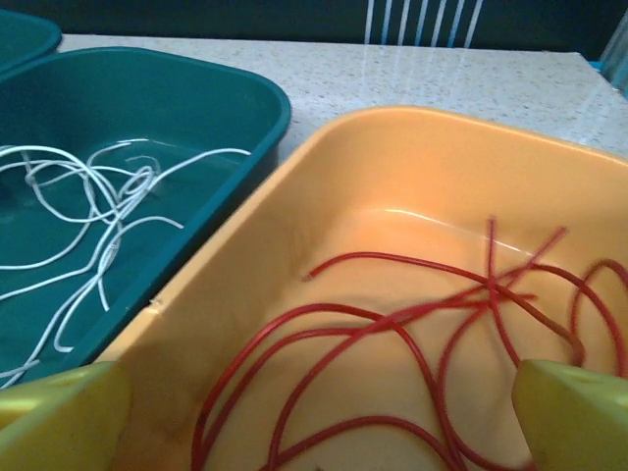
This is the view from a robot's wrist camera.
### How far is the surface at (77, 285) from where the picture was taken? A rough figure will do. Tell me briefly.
That's 19cm.

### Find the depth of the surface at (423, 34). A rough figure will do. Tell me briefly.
That's 41cm.

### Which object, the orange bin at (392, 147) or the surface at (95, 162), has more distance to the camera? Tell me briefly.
Farther: the surface at (95, 162)

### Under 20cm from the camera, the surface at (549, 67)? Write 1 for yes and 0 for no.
0

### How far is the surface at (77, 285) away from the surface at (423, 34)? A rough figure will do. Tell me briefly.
Approximately 41cm.

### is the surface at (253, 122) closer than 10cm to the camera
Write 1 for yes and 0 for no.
0

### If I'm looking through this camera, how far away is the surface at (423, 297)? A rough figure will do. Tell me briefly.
About 19cm.

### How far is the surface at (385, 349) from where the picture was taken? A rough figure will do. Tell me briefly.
The camera is 17cm from the surface at (385, 349).

